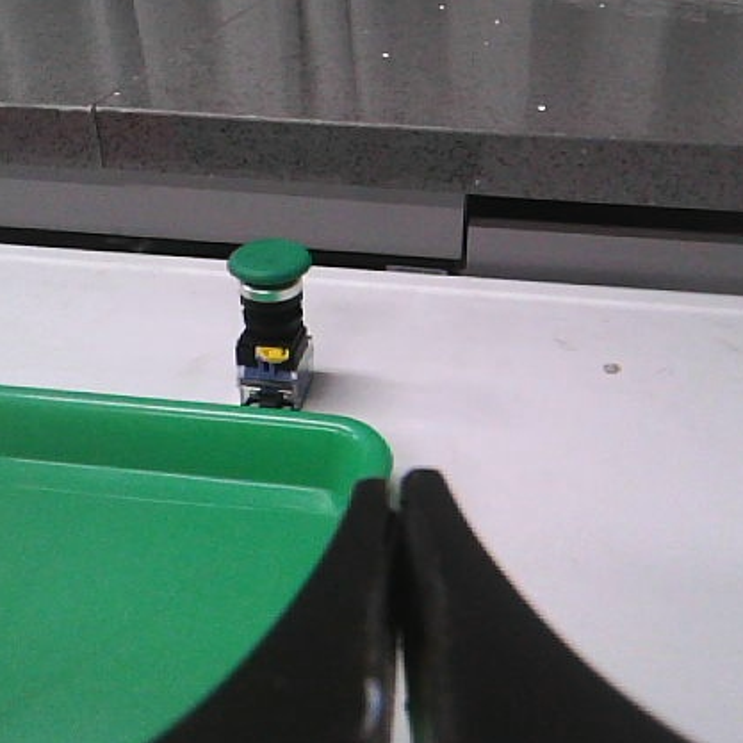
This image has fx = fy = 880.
Q: How far must I translate sideways so my jaws align with the green cap seen at (266, 261)?
A: Roughly 6.2 cm left for the green cap seen at (266, 261).
Q: What's the forward offset of the green cap seen at (266, 261) from the fingertips along the tool axis?
A: It's 28.2 cm.
